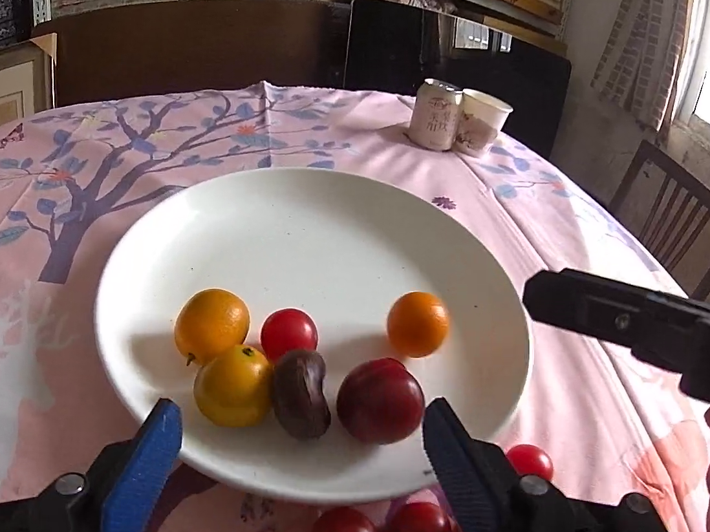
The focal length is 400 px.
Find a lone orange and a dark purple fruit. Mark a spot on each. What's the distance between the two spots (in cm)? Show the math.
Lone orange: at (418, 323), depth ≈ 20.7 cm
Dark purple fruit: at (300, 394), depth ≈ 16.2 cm
Gap across the image ≈ 6.9 cm
Depth gap = 20.7 - 16.2 = 4.5 cm
Distance = √(gap across the image² + depth gap²) = √(6.9² + 4.5²) = 8.2 cm
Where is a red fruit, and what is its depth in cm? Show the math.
Position in the image: (289, 333)
Edge pixels: (259, 341), (315, 324)
Apparent size = √((315 - 259)² + (341 - 324)²) = 59 px
Physical size ≈ 3.0 cm
Distance = focal length · physical size / apparent size = 400 · 3.0 / 59 = 20.3 cm
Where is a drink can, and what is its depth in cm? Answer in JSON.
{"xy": [436, 115], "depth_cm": 45.8}
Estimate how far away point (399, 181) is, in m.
0.403
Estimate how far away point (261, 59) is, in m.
1.022
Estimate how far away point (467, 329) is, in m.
0.245
